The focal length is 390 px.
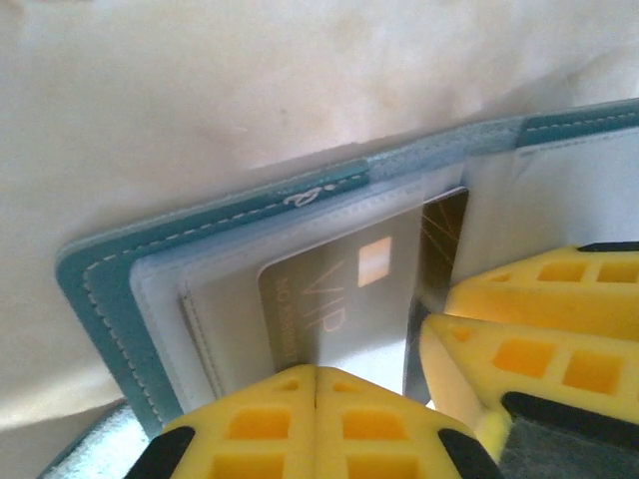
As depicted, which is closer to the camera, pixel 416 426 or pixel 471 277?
pixel 416 426

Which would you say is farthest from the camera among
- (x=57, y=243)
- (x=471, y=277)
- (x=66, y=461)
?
(x=471, y=277)

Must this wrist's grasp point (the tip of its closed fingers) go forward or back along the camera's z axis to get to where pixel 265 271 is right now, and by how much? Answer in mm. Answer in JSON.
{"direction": "back", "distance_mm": 19}

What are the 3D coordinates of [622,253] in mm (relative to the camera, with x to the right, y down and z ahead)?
(77, 3, 96)

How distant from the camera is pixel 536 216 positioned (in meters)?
0.11

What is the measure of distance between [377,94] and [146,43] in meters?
0.04

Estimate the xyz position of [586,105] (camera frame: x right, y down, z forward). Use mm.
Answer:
(76, -38, 107)

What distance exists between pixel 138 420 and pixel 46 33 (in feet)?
0.24

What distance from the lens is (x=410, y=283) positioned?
0.318 ft

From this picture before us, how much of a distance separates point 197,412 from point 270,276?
0.03 metres

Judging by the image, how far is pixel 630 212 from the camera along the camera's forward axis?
0.401 feet

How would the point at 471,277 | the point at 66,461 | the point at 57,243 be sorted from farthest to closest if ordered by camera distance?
the point at 471,277
the point at 66,461
the point at 57,243

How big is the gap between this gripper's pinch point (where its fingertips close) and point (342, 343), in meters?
0.01

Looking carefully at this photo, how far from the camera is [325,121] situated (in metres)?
0.07

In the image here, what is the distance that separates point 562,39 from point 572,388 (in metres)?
0.08

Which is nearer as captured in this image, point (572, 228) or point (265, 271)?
point (265, 271)

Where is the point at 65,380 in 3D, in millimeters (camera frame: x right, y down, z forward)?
(-48, 27, 75)

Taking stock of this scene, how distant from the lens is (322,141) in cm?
7.5

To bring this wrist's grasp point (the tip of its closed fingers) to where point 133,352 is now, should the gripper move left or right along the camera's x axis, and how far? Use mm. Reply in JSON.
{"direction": "left", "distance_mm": 34}

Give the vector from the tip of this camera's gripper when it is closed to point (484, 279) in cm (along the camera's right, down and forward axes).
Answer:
(4.6, -2.4, 1.2)

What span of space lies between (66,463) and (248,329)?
50 mm

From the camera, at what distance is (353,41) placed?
0.07 m

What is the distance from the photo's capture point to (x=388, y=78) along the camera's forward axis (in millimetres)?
74

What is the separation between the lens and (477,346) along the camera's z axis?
0.08 meters

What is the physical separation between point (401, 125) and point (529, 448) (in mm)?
64

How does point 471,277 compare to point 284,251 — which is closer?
point 284,251

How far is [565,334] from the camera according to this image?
0.08 m
